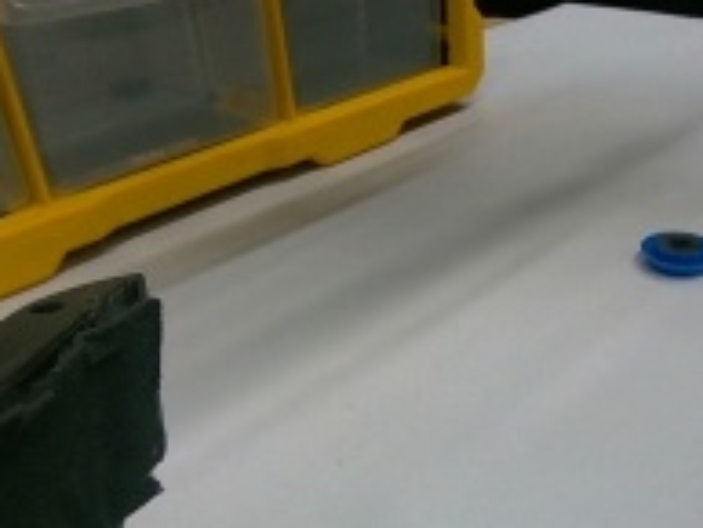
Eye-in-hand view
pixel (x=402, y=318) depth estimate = 10.8 inches.
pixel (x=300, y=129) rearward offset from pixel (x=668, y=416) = 7.0 inches.
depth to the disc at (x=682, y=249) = 11.2 inches.
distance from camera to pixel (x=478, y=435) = 8.6 inches.
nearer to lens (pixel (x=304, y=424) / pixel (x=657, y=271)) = Pixel (x=304, y=424).
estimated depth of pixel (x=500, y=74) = 20.8 inches.
